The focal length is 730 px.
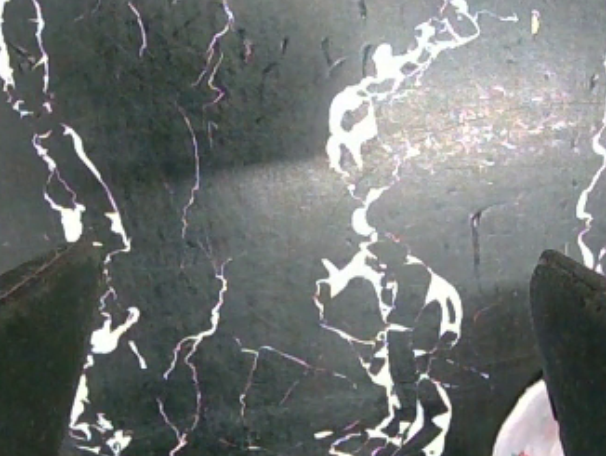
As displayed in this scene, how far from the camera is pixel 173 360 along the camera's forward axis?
25.0 cm

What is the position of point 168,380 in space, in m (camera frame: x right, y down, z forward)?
(-0.045, 0.051, 0.252)

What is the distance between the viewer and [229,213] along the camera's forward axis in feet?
0.767

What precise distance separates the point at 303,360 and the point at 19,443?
149 millimetres

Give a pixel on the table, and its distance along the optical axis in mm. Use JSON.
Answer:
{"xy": [296, 0], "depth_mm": 213}

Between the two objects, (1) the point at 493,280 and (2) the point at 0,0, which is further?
(1) the point at 493,280

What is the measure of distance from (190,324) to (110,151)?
64mm

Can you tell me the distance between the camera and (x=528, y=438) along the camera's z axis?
268 mm

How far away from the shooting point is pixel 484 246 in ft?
0.830

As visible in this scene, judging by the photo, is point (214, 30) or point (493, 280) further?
point (493, 280)

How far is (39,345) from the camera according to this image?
0.123 m

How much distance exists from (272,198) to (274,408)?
0.079m

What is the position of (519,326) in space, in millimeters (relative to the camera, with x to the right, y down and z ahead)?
(79, 36, 268)

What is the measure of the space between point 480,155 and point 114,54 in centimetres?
12.1

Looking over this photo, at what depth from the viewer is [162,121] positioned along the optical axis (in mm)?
220

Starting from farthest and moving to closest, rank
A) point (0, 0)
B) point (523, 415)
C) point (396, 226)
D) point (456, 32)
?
point (523, 415), point (396, 226), point (456, 32), point (0, 0)

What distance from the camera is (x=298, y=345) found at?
25.6 centimetres

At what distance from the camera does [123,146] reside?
0.724 feet
